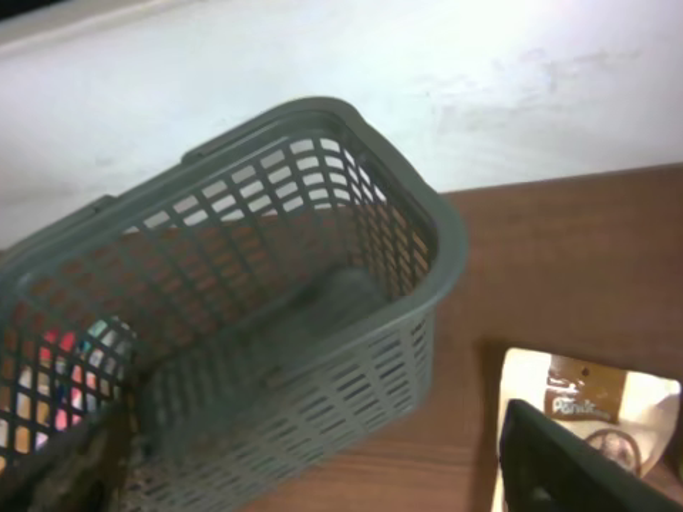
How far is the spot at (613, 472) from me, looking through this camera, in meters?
0.067 m
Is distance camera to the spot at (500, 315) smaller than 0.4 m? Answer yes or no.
no
